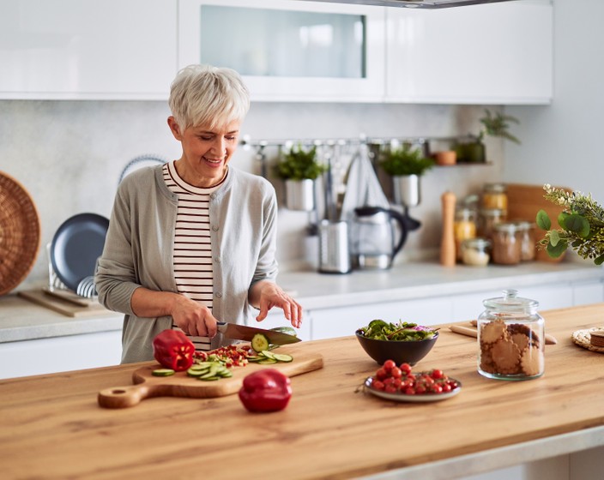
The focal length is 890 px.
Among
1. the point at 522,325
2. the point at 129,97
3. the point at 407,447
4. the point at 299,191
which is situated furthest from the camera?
the point at 299,191

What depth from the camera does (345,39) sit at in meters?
3.64

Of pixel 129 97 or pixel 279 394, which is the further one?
pixel 129 97

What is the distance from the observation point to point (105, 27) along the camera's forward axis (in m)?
3.13

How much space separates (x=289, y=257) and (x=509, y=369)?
2.11m

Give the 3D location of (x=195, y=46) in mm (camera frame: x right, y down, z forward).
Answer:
(-393, -712, 3287)

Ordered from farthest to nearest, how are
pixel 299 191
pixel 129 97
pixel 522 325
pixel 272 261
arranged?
pixel 299 191, pixel 129 97, pixel 272 261, pixel 522 325

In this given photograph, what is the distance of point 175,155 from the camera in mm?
3691

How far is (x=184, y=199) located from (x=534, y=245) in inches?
95.5

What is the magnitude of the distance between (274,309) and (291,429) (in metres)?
1.59

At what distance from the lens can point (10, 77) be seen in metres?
3.00

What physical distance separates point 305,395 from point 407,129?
2562 millimetres

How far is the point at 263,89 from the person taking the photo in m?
3.47

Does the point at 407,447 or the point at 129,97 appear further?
the point at 129,97

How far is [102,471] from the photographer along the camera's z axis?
1434 mm

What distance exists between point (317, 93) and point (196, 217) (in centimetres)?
142

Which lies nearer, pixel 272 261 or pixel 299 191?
pixel 272 261

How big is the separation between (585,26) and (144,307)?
2.67 m

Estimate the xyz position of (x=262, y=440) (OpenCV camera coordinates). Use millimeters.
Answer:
(-69, 354, 1577)

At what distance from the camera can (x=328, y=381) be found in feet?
6.45

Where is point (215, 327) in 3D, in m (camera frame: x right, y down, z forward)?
(-0.20, 0.20, 2.06)

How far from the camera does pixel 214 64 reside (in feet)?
11.1

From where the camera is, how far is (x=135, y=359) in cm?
232
